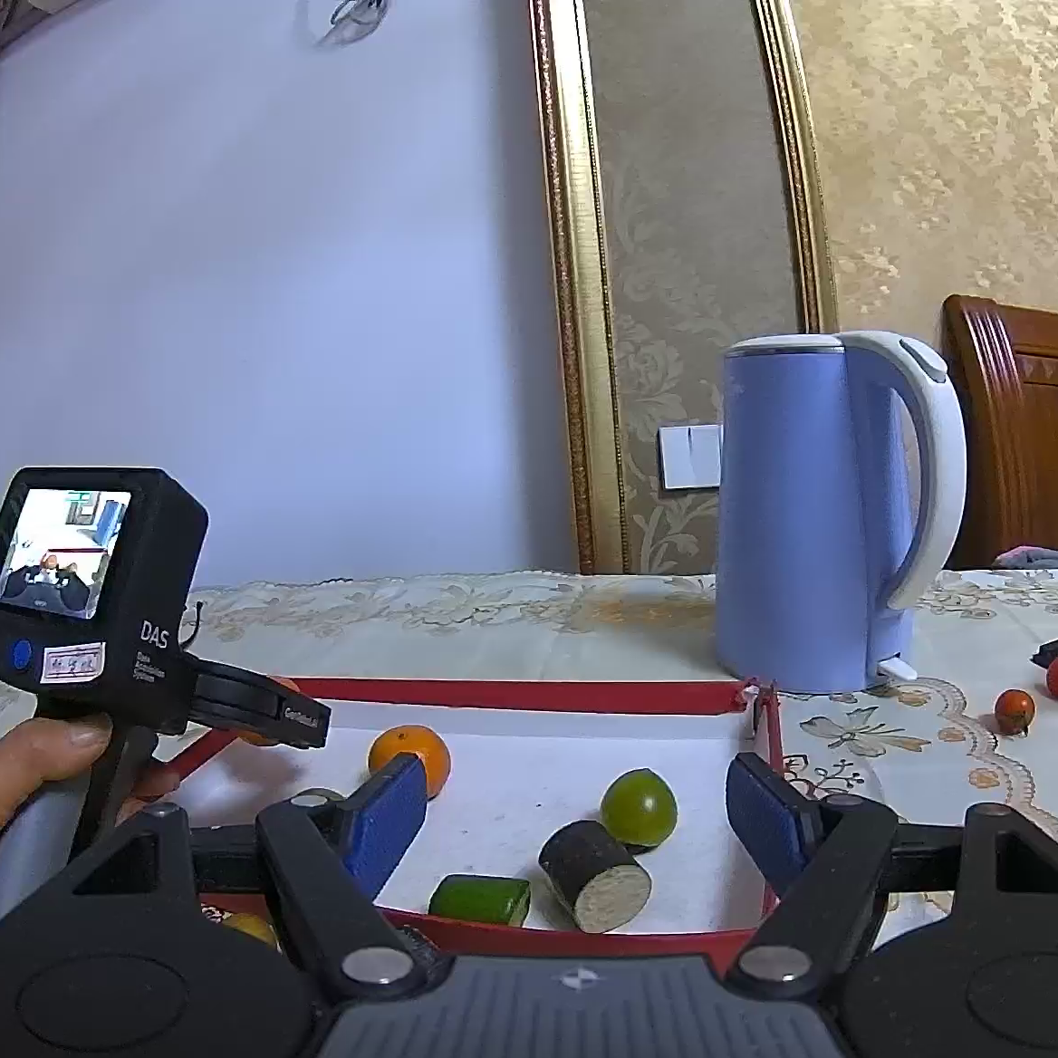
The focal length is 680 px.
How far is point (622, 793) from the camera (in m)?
0.29
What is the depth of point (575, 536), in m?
0.96
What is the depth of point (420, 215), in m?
0.92
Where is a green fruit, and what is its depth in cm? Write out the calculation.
Position in the image: (638, 807)
Edges: (613, 782), (668, 837)
Apparent size = sqrt((668 - 613)^2 + (837 - 782)^2) = 78 px
Actual size: about 3.5 cm
Depth = focal length * actual size / apparent size = 680 * 3.5 / 78 = 30.5 cm
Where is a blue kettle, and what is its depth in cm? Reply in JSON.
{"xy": [823, 562], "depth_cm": 40.3}
